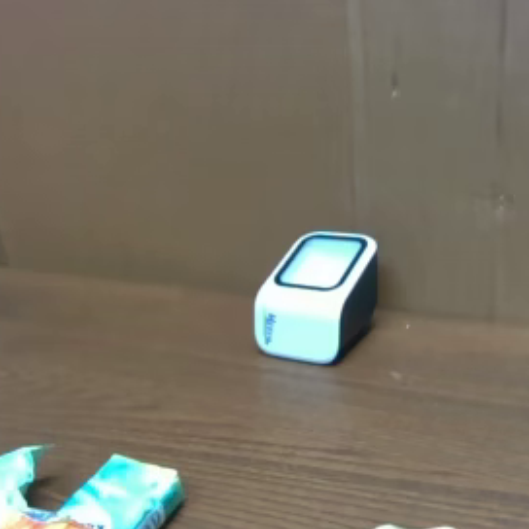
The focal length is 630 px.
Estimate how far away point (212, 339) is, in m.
0.652
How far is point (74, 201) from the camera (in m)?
0.858
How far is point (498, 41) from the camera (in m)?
0.534
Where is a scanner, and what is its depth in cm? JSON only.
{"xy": [317, 296], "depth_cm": 56.3}
